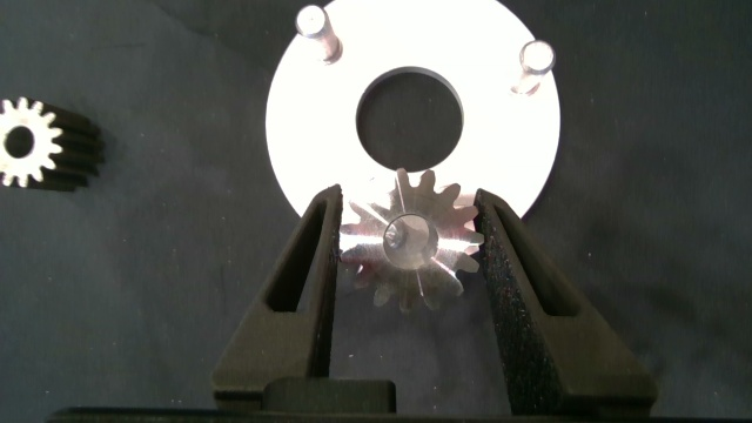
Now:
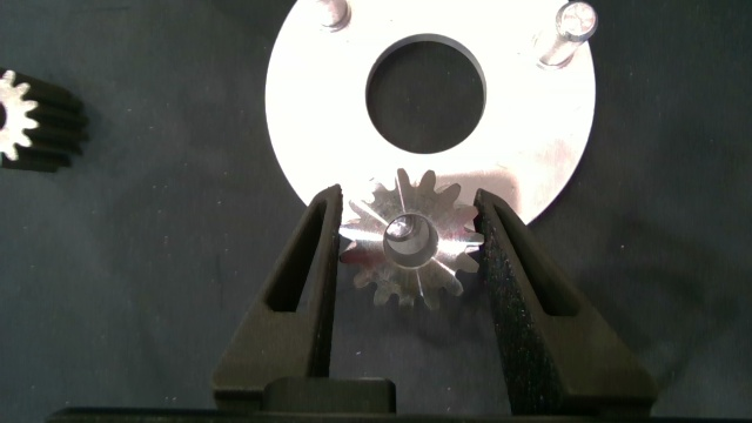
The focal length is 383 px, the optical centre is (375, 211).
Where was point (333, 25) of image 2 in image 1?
[326, 59]
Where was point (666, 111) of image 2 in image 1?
[625, 132]
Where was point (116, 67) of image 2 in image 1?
[131, 96]
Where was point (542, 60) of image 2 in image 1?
[512, 89]
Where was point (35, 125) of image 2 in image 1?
[60, 149]
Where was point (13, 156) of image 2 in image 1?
[39, 178]
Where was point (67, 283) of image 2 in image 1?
[82, 294]
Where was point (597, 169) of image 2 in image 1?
[565, 185]
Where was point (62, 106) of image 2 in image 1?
[82, 132]
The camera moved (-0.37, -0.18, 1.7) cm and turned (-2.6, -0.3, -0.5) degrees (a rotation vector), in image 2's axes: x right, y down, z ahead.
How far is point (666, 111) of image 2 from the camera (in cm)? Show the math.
Same point in image 1: (625, 132)
Lens distortion: small
Corrected for the turn = (625, 132) rotated by (2.6, 0.3, 0.5) degrees = (631, 116)
Parallax in x = 631 - 666 = -35 px
Pixels from centre = 631 - 375 = 256 px
Depth = (focal length × move right - pixels from centre × move ahead) / parallax = (383 × (-0.37) - 256 × 1.7) / (-35) = (-141.71 - 435.2) / (-35) = -576.91 / (-35) = 16.5 cm
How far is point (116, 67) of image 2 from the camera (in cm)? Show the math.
Same point in image 1: (131, 96)
Lens distortion: small
Corrected for the turn = (131, 96) rotated by (2.6, 0.3, 0.5) degrees = (131, 75)
Parallax in x = 131 - 116 = 15 px
Pixels from centre = 131 - 375 = -244 px
Depth = (focal length × move right - pixels from centre × move ahead) / parallax = (383 × (-0.37) - (-244) × 1.7) / 15 = (-141.71 - (-414.8)) / 15 = 273.09 / 15 = 18.2 cm
